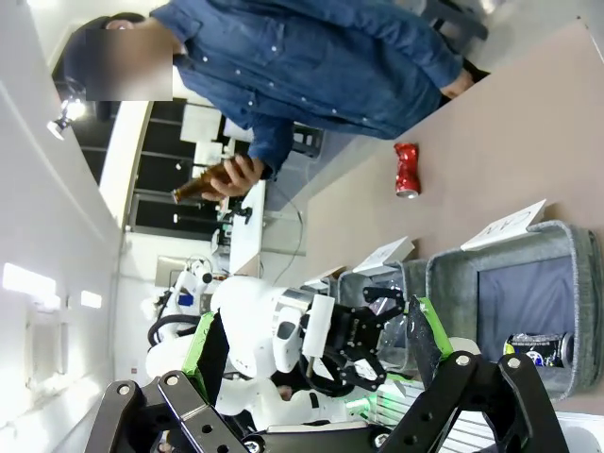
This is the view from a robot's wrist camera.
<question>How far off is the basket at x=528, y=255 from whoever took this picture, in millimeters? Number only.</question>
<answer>449</answer>
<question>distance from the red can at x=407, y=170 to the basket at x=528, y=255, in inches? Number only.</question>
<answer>14.5</answer>
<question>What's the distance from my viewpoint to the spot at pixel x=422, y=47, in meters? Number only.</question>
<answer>0.656</answer>
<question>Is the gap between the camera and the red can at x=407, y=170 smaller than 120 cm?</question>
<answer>yes</answer>
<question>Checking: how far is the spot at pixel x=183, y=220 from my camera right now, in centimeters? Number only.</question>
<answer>606.7</answer>
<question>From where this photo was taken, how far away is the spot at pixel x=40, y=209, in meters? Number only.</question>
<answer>2.221</answer>
